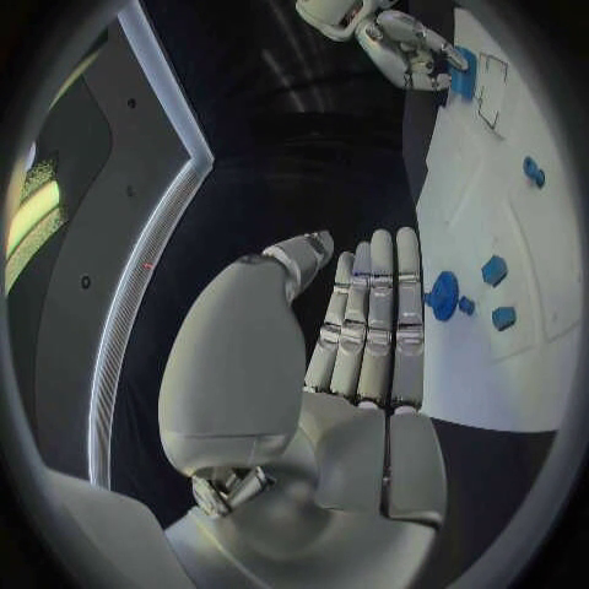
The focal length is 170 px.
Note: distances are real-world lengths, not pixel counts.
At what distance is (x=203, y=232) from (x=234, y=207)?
0.828ft

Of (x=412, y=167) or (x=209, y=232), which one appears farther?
(x=209, y=232)

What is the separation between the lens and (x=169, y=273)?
931 mm

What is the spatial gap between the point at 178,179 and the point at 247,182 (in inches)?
24.39

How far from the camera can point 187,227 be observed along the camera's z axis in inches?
41.34

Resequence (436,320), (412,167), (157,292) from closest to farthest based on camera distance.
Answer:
(436,320) < (412,167) < (157,292)

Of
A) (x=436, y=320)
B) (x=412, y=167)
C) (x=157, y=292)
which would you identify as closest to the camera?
(x=436, y=320)

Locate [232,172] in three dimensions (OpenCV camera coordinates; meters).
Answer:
(-0.509, -0.795, 1.166)

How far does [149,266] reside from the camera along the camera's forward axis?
0.92m

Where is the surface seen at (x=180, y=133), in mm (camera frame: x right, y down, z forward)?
(-971, -1098, 963)

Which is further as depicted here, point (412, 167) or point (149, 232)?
point (149, 232)

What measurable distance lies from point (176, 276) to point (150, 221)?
0.45 m

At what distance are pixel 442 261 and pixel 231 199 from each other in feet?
3.84

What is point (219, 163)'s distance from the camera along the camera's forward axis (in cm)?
130.3

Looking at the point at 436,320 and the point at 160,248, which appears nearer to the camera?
the point at 436,320

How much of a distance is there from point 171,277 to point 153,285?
19.3cm

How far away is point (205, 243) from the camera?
935mm

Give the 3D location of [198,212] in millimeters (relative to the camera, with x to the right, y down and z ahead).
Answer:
(-733, -492, 1080)

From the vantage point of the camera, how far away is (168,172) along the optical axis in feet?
3.15

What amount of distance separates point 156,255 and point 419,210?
1.47m

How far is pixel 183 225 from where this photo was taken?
1076 mm

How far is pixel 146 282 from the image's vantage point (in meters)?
0.92

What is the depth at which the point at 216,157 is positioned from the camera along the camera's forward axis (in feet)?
4.30
